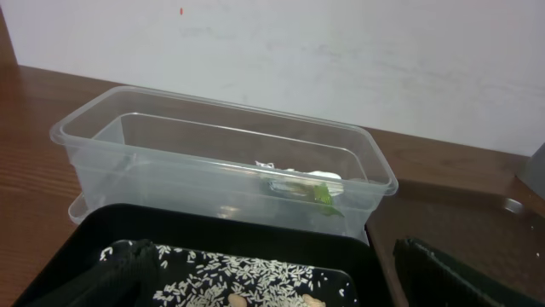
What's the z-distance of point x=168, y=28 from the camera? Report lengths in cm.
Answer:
roughly 52.6 cm
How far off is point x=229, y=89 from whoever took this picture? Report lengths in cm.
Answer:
roughly 58.4 cm
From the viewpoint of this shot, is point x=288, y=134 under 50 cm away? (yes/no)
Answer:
yes
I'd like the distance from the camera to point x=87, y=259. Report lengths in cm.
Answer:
roughly 23.5 cm
